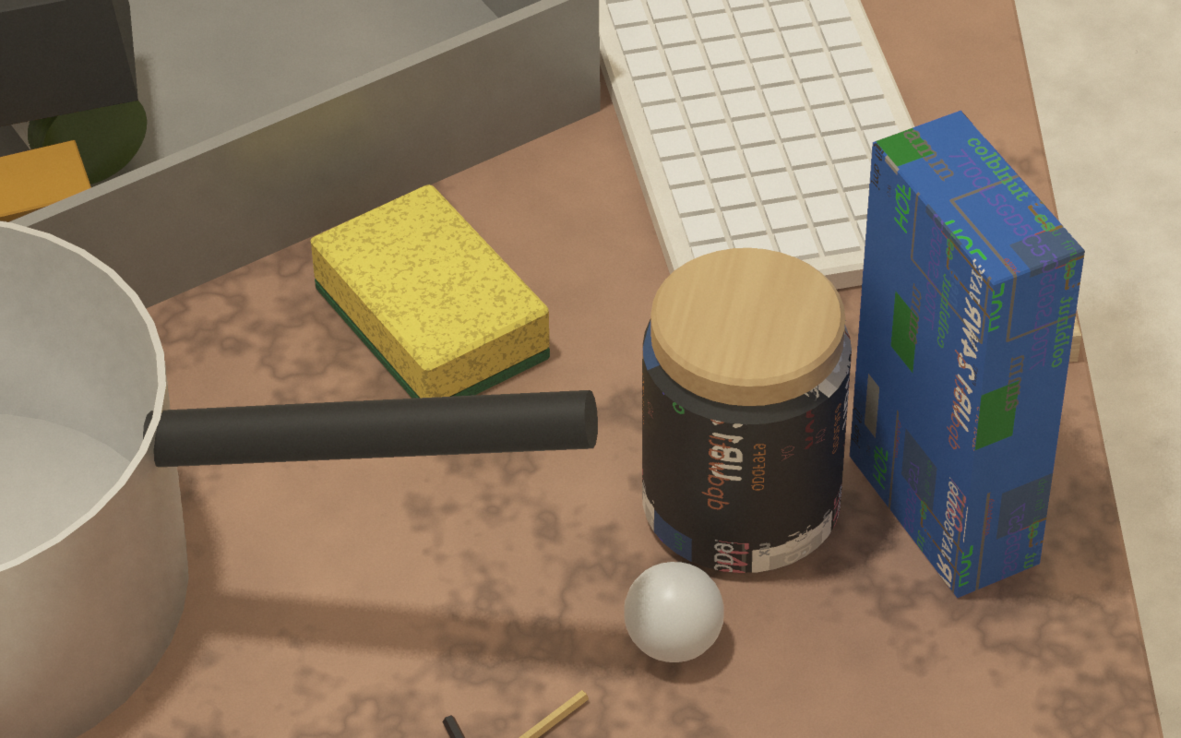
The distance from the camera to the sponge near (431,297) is 1.36 m.
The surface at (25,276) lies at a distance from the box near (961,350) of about 0.38 m.
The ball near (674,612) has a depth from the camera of 1.24 m.
